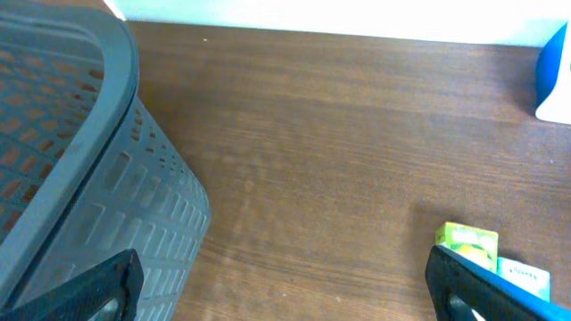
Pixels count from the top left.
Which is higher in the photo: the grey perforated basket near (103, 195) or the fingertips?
the grey perforated basket near (103, 195)
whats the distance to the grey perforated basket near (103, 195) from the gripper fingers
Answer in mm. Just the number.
138
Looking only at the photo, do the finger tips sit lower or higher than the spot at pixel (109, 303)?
higher
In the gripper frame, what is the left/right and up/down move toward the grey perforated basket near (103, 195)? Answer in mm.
111 to the left; 24 down
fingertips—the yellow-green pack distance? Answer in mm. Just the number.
309
